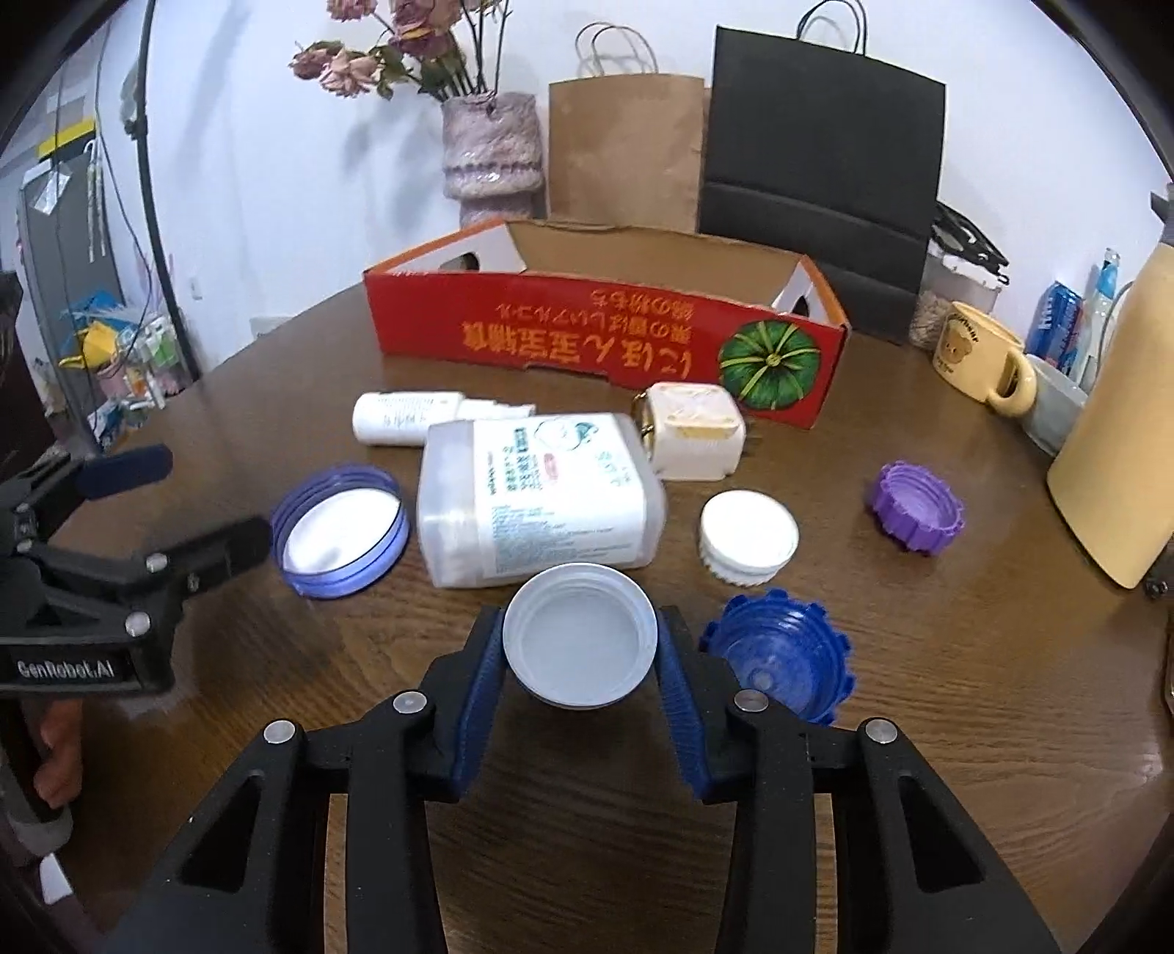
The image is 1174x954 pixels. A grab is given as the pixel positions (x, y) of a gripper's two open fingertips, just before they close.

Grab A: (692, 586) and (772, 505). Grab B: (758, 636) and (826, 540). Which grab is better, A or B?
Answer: A

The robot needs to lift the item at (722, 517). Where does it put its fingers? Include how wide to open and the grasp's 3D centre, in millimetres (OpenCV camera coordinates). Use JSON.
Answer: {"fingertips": [[674, 519], [810, 575]], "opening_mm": 63, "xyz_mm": [67, 20, 179]}

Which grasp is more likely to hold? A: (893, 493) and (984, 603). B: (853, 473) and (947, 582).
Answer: B

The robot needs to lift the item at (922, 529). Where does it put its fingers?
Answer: [[856, 478], [963, 560]]

